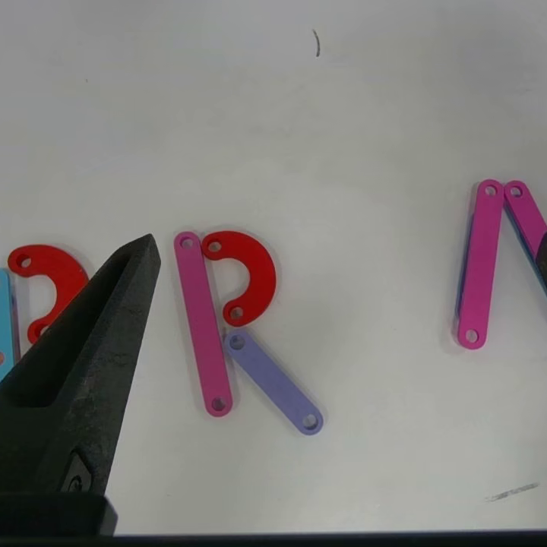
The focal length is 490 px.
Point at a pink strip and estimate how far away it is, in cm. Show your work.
Pixel: (195, 287)
Edge pixels: (185, 232), (220, 416)
Size in the image = sqrt((220 - 185)**2 + (416 - 232)**2) = 187 px
Real size ~ 13.1 cm
Distance from the camera = focal length * real size / size in the image = 490 * 13.1 / 187 = 34.3 cm
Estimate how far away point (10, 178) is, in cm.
36.1
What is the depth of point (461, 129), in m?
0.406
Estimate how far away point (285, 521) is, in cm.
30.9
